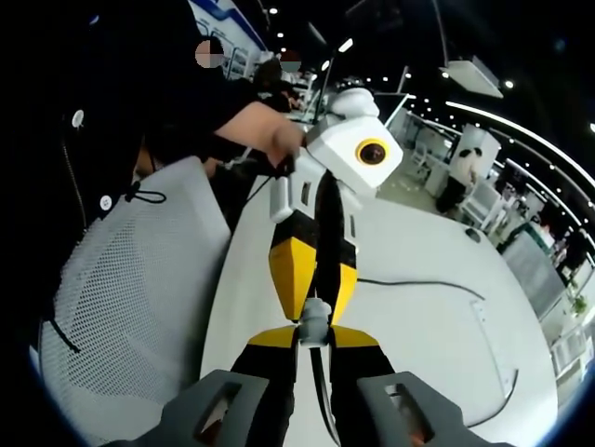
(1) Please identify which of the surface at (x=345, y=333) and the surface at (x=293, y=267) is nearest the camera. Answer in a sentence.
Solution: Of the surface at (x=345, y=333) and the surface at (x=293, y=267), the shallower in depth is the surface at (x=345, y=333).
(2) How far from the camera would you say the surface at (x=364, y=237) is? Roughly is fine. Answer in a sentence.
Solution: The picture puts the surface at (x=364, y=237) at a depth of 466 millimetres.
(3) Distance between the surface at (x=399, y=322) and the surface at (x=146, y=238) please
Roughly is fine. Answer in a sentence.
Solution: The surface at (x=399, y=322) and the surface at (x=146, y=238) are 406 millimetres apart.
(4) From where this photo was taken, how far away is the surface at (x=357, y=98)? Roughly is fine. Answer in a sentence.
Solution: The range from the camera to the surface at (x=357, y=98) is 137 millimetres.
